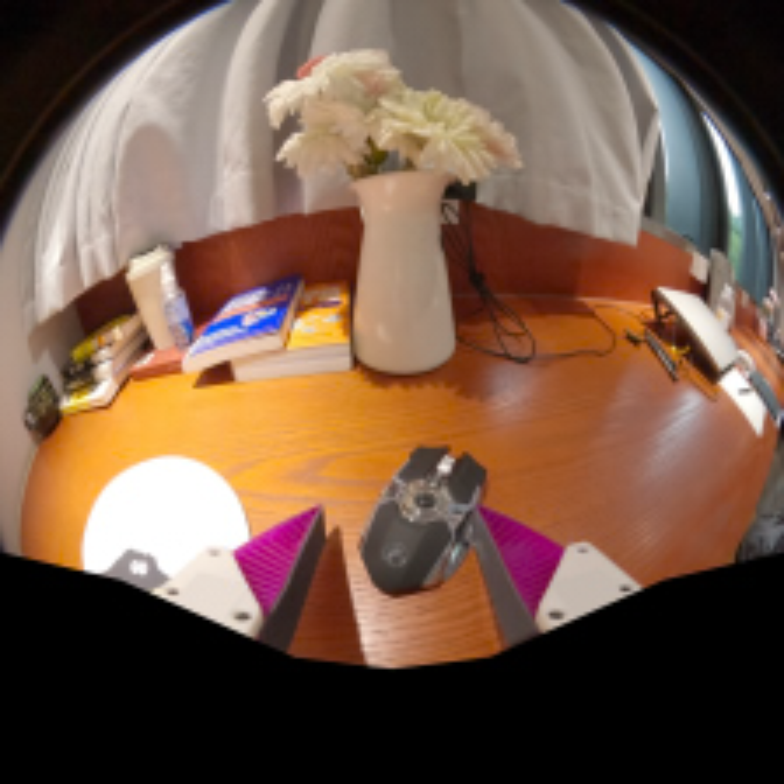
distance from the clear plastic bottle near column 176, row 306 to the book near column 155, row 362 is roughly 10 centimetres
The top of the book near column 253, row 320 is 6 centimetres above the tabletop.
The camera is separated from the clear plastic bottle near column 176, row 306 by 34 centimetres.
